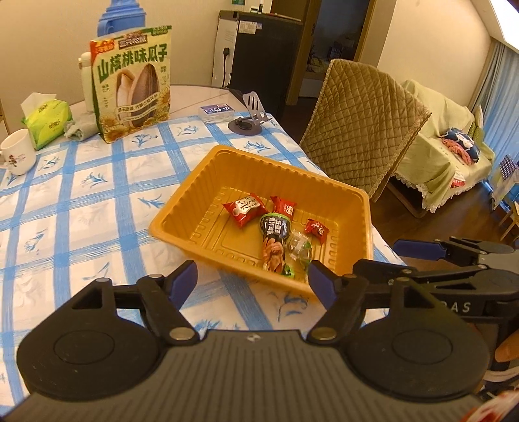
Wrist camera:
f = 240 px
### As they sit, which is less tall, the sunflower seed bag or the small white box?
The small white box.

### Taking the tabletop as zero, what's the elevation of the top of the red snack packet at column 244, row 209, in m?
About 0.032 metres.

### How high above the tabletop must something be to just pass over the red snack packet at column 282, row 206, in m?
About 0.030 metres.

